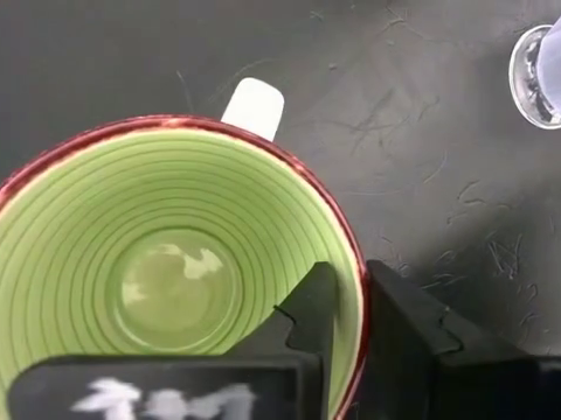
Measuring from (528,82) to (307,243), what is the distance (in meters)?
0.204

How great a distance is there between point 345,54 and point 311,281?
15.6cm

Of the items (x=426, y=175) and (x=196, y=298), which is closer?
(x=196, y=298)

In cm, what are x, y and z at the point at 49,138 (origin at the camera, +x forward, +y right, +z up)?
(18.0, -10.4, 3.2)

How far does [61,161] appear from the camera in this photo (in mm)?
90

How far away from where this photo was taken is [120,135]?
9.2 cm

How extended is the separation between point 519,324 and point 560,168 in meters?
0.108

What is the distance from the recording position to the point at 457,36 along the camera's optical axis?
0.218 meters

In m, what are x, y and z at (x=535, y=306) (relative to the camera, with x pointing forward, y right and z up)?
(0.241, 0.172, -0.065)

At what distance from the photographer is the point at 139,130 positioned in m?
0.092

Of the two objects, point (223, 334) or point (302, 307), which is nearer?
point (302, 307)

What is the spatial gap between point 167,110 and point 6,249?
0.365 feet

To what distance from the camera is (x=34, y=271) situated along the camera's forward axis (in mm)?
100

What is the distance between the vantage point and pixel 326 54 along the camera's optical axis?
20.2 cm

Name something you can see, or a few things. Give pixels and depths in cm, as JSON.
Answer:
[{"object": "lime-green mug", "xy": [158, 268], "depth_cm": 13.2}, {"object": "handle", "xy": [254, 107], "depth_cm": 19.3}]

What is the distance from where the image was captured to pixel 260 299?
127 millimetres

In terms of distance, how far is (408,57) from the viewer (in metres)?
0.212

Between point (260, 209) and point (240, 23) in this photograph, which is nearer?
point (260, 209)
